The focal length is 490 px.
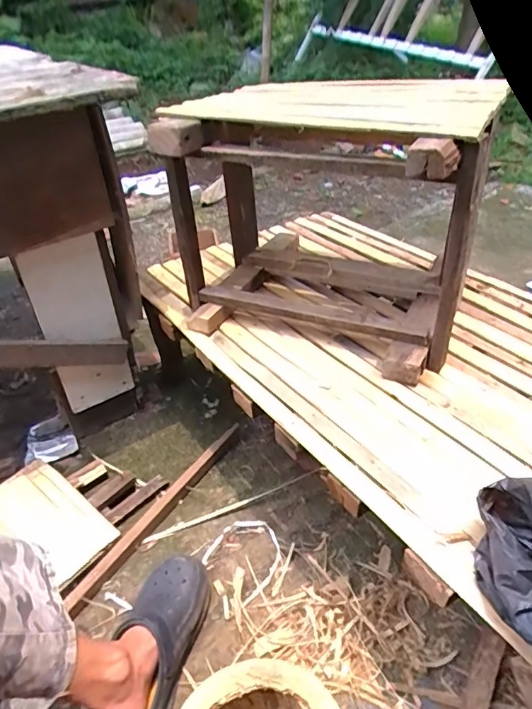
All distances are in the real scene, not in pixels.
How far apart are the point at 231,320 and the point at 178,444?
36.1 centimetres

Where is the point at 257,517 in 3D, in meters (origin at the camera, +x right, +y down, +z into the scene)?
(-0.017, 0.338, 1.013)

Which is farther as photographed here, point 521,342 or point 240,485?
point 240,485

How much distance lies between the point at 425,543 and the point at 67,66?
1.22m

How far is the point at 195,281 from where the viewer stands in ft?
3.32

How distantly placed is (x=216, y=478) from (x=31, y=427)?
482mm

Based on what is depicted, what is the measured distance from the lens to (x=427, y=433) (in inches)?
27.70

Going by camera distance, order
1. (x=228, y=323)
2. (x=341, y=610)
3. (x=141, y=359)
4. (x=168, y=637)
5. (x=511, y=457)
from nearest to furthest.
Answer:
(x=511, y=457)
(x=168, y=637)
(x=341, y=610)
(x=228, y=323)
(x=141, y=359)

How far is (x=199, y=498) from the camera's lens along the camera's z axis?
1.05 meters

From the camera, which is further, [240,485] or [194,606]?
[240,485]

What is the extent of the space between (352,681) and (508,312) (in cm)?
72.1

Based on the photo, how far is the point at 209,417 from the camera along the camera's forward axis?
1247 millimetres

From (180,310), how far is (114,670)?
0.67 m

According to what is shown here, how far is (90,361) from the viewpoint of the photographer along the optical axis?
3.548 ft

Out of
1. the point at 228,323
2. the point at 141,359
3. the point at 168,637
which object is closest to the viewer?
the point at 168,637

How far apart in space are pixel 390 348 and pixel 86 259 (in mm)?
614

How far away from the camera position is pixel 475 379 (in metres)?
0.80

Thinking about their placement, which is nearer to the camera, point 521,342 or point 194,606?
point 194,606

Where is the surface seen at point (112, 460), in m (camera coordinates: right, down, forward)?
(-0.360, 0.249, 1.150)

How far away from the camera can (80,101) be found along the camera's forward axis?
76.3 centimetres

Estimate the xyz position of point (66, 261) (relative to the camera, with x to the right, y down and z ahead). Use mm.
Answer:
(-387, -181, 951)

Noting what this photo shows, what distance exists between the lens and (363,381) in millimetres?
820

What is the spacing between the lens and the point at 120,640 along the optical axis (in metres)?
0.73
